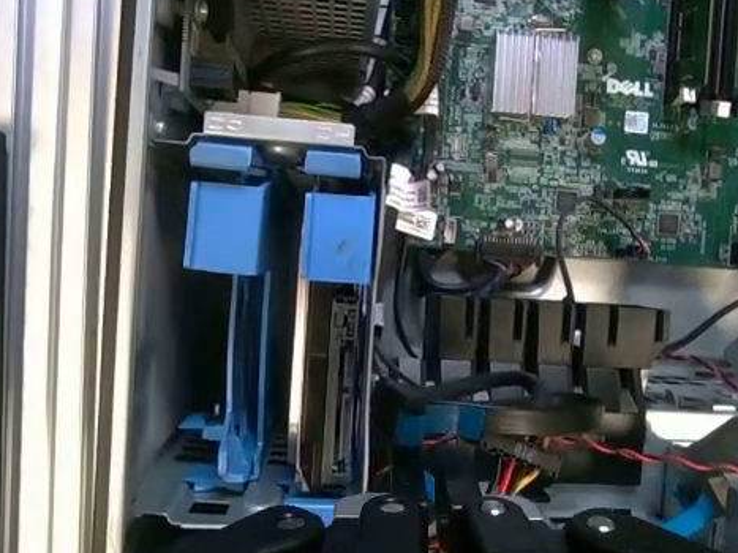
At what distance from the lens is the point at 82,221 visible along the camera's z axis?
0.341 metres

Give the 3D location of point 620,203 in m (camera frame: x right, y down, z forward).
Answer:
(0.137, -0.040, 0.333)

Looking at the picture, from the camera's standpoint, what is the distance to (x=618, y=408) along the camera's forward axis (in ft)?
0.836

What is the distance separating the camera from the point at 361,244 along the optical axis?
18.9 cm

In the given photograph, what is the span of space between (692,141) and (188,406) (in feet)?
0.959

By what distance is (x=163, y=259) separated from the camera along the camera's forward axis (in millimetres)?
194

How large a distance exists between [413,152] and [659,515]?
0.186 metres

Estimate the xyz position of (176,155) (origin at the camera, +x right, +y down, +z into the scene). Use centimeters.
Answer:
(-5.8, -3.7, 18.9)

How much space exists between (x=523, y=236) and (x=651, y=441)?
4.83 inches

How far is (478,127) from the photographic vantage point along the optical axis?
12.88 inches

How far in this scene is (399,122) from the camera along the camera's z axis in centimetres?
26.2

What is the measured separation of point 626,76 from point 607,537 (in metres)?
0.297

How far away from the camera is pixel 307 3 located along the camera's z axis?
0.227m

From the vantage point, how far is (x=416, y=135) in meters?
0.271

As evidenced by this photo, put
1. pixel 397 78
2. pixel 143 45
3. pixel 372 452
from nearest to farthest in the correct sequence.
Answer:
pixel 143 45 < pixel 372 452 < pixel 397 78

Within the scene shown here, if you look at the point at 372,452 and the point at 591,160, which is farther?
the point at 591,160

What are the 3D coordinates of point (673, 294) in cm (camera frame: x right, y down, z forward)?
(17.5, 1.0, 35.0)

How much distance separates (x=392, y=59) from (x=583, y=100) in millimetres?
132

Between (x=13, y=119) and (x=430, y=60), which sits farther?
(x=13, y=119)

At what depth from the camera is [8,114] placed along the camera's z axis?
0.336 metres

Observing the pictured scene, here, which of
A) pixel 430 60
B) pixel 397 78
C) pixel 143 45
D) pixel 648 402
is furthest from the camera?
pixel 397 78

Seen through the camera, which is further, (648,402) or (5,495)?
(5,495)
